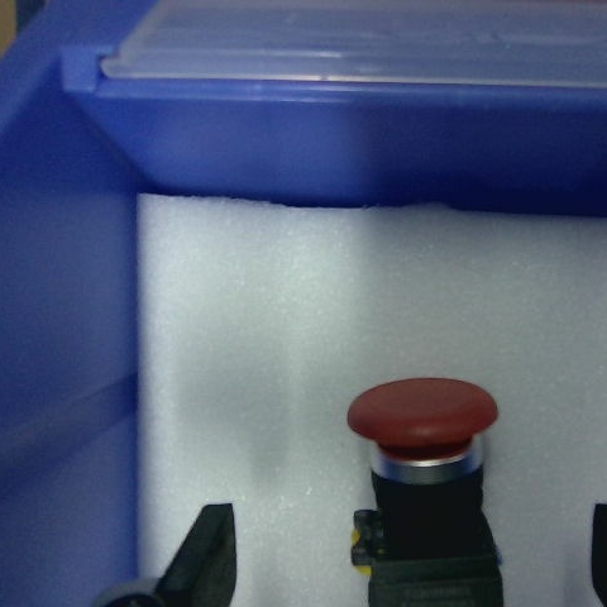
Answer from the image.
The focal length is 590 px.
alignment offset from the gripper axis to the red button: 0 centimetres right, then 3 centimetres up
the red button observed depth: 14 centimetres
